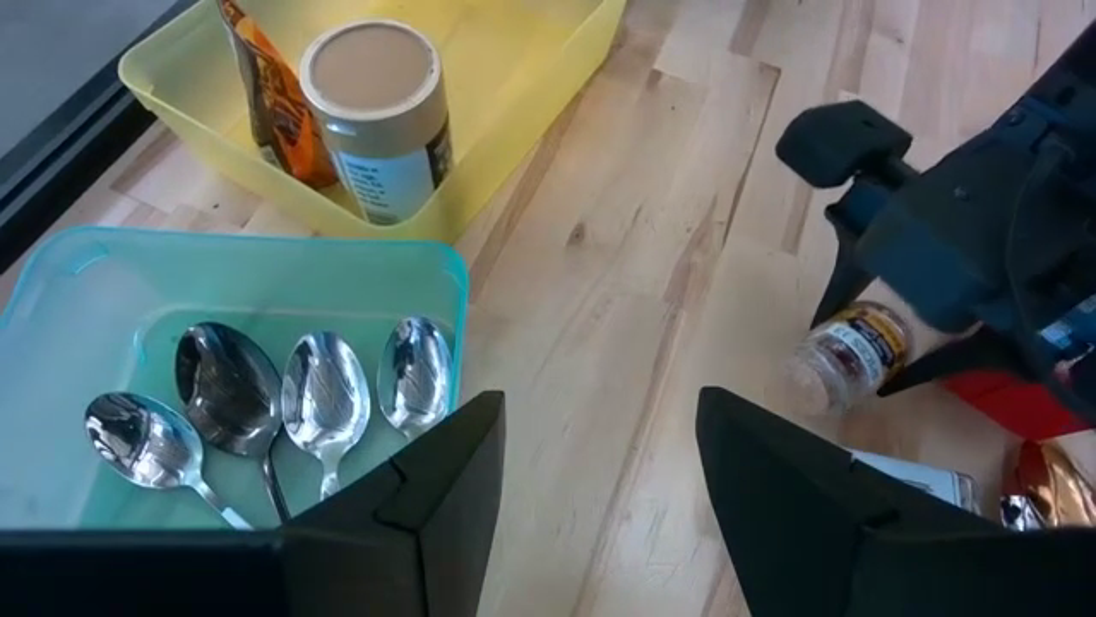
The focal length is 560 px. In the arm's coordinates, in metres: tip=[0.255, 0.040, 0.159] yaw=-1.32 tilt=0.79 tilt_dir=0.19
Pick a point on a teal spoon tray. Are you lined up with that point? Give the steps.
Teal spoon tray: at (69, 309)
Spot straight below the gripper: (552, 506)
Error right in the image ≈ -0.225 m
Error up in the image ≈ 0.079 m
Image right, in the arm's axes = (cos(yaw), sin(yaw)) = (cos(-1.32), sin(-1.32)) = (0.248, -0.969)
Image up, in the arm's axes = (-sin(yaw), cos(yaw)) = (0.969, 0.248)
Move = error right * image right + error up * image up = -0.225 * (0.248, -0.969) + 0.079 * (0.969, 0.248) = (0.021, 0.238) m
Target = tip + move = (0.255, 0.040) + (0.021, 0.238) = (0.276, 0.278) m
Length of the move = sqrt(0.021^2 + 0.238^2) = 0.239 m
Lined up (within 0.02 m)? 0.239 >= 0.02, so no
